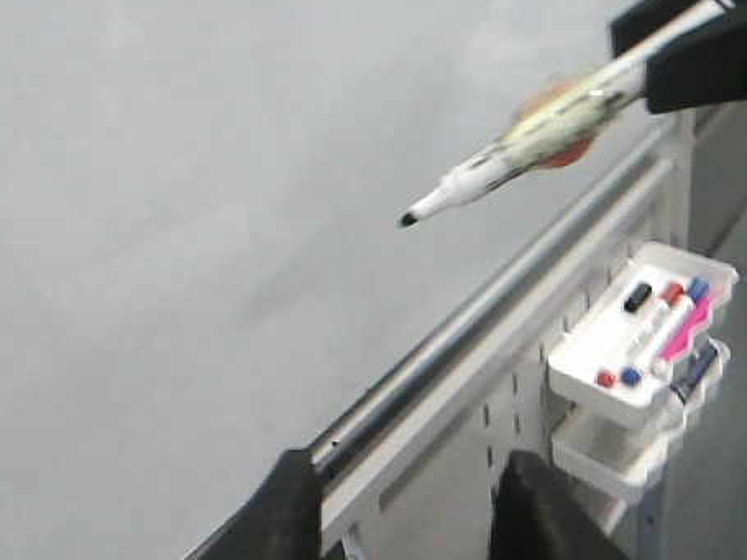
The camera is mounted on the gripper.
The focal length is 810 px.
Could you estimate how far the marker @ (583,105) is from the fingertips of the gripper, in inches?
about 7.1 inches

